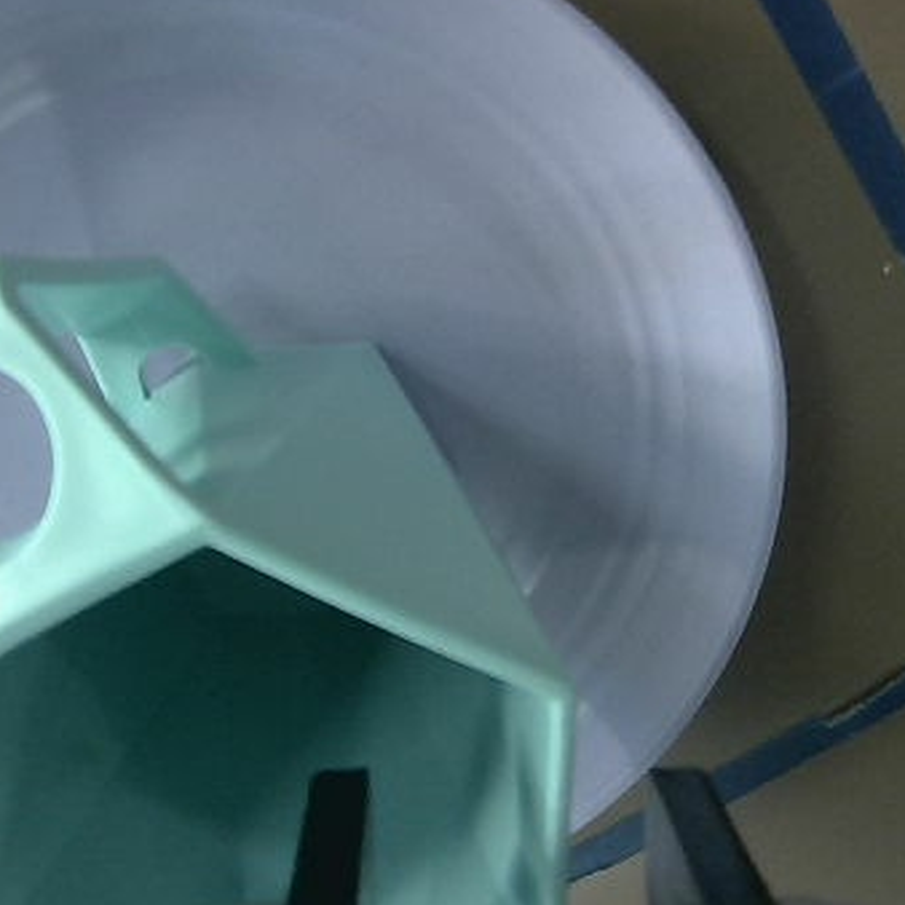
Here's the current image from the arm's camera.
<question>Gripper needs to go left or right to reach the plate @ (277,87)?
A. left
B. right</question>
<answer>A</answer>
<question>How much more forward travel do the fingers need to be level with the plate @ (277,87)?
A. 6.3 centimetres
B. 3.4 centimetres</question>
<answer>A</answer>
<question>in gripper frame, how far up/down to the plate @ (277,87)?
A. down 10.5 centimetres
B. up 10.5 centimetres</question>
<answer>B</answer>
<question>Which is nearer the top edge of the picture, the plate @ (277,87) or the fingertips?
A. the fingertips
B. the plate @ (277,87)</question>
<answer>B</answer>
